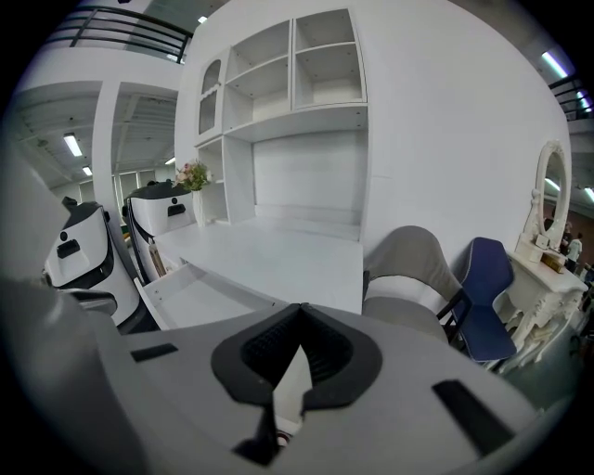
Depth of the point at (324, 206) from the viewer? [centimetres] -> Depth: 78.3 centimetres.
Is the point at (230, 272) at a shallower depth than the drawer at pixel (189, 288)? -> yes
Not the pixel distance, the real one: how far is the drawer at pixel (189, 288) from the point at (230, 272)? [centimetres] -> That's roughly 26.7 centimetres.
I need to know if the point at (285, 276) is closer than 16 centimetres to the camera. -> no
